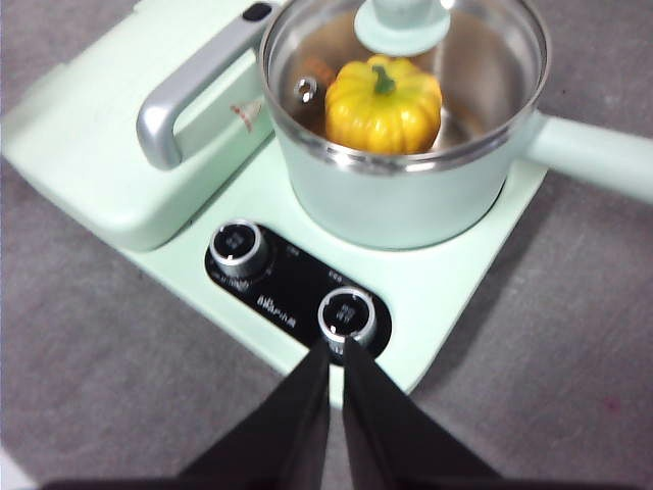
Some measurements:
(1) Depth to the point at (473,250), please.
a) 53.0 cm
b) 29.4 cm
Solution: b)
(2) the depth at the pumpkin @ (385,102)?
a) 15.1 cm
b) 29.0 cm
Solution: b)
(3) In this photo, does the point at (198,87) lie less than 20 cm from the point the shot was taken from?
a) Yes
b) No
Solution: b)
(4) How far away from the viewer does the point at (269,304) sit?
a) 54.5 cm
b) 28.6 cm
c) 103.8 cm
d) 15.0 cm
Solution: b)
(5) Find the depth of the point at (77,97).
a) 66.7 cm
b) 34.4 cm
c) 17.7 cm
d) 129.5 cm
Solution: b)
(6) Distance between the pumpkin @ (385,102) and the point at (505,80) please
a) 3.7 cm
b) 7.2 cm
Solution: b)
